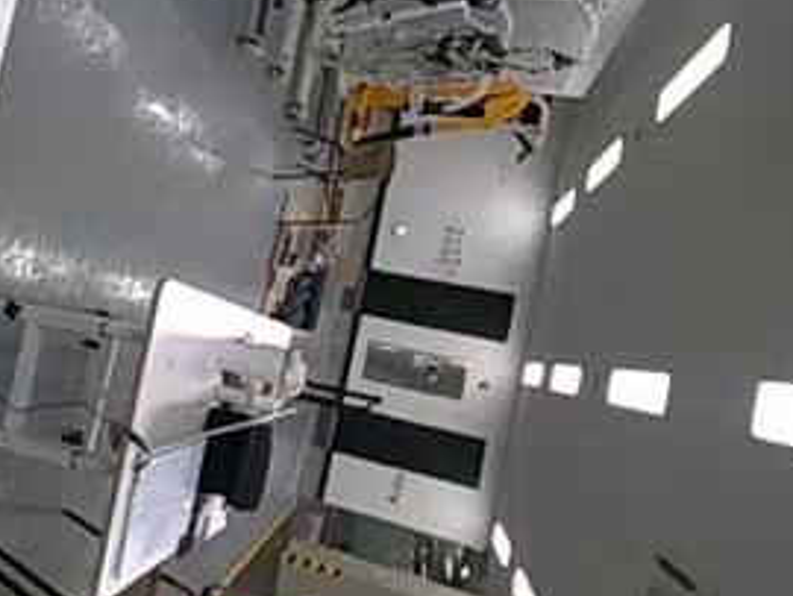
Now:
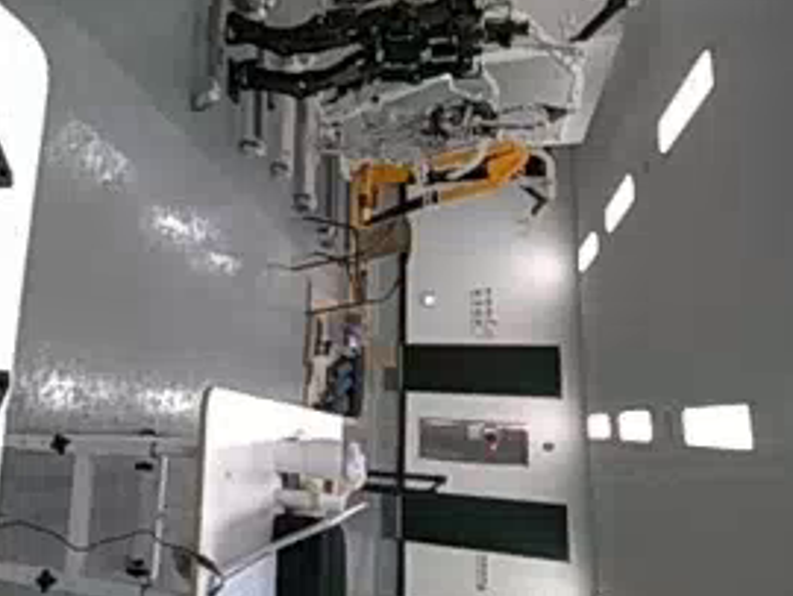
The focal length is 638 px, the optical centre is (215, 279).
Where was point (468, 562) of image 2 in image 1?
[386, 477]
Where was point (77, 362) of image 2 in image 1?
[41, 234]
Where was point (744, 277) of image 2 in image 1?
[700, 256]
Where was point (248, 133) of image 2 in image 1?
[249, 29]
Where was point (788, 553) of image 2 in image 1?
[666, 506]
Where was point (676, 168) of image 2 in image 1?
[668, 141]
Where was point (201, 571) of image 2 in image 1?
[130, 446]
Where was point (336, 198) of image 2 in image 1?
[328, 112]
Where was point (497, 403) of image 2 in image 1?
[445, 339]
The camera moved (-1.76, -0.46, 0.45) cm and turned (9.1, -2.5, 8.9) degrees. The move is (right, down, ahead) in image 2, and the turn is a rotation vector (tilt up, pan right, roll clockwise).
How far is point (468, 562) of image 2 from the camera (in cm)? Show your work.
Match in image 1: (386, 477)
Lens distortion: small
Corrected for the turn = (386, 477) rotated by (-9.1, 2.5, -8.9) degrees = (467, 564)
Shift in y = 564 - 562 = 2 px, too small to triangulate
Estimated depth ≈ 893.3 cm
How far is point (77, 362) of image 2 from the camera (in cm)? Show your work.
Match in image 1: (41, 234)
Lens distortion: small
Corrected for the turn = (41, 234) rotated by (-9.1, 2.5, -8.9) degrees = (73, 360)
Shift in x = 73 - 77 = -4 px, too small to triangulate
Estimated depth ≈ 198.8 cm
